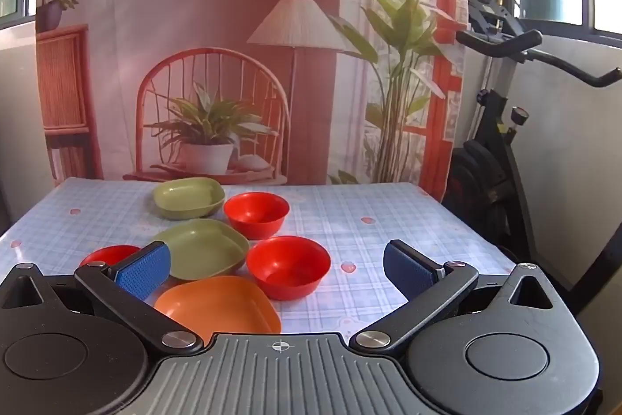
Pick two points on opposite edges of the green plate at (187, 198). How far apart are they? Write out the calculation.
Actual span ≈ 15.1 cm
Edge pixels: (155, 203), (224, 193)
Span in the image = sqrt((224 - 155)^2 + (203 - 193)^2) = 70 px
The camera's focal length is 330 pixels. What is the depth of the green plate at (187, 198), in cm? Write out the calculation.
Distance from the camera = focal length * actual span / span in the image = 330 * 15.1 / 70 = 71.2 cm
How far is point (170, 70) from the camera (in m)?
0.790
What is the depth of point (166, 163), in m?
0.886
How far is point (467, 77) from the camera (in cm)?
114.5
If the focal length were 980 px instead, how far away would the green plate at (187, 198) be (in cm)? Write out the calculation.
Distance from the camera = focal length * actual span / span in the image = 980 * 15.1 / 70 = 211.4 cm
